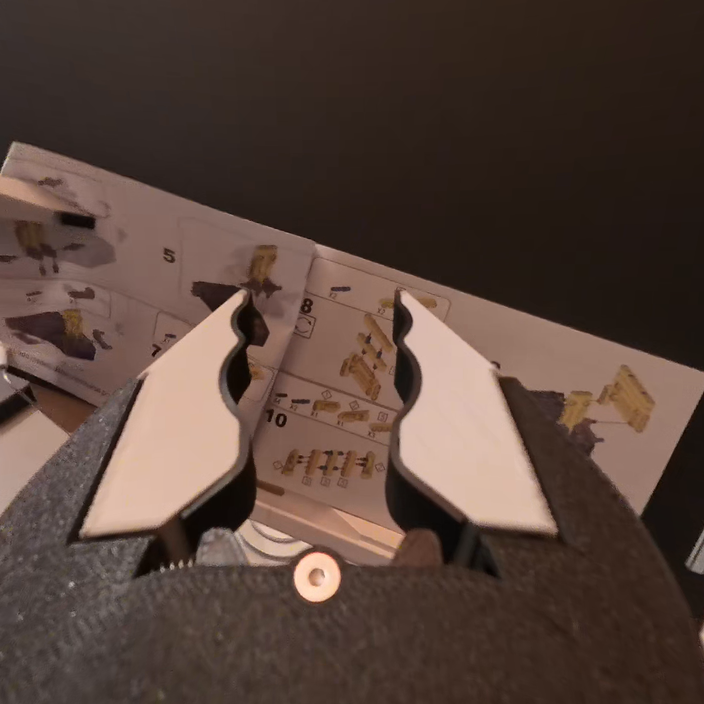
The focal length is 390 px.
### Say the depth of point (3, 500).
(a) 29.8 cm
(b) 8.5 cm
(c) 15.9 cm
a

### Which is farther away in this picture, point (216, 416) or point (610, 89)?
(a) point (216, 416)
(b) point (610, 89)
b

### How far from the camera would you say point (339, 318) is?
(a) 31.5 cm
(b) 19.5 cm
b

### quick q: point (572, 108) under 10 cm from the cam?
(a) Yes
(b) No
b

### What depth would a depth sensor at the camera report for point (614, 517)?
(a) 6.8 cm
(b) 2.1 cm
(c) 3.8 cm
a

### How much distance separates the camera from point (446, 703)?
(a) 2.1 cm
(b) 4.5 cm
b

### Give an estimate of the distance between point (610, 89) and point (446, 703).
(a) 169.8 cm
(b) 43.9 cm
(c) 86.3 cm
(d) 22.3 cm
d

### If I drew a straight line from point (216, 416) to point (339, 318), how long would it be?
(a) 12.0 cm
(b) 6.0 cm
(c) 3.0 cm
a

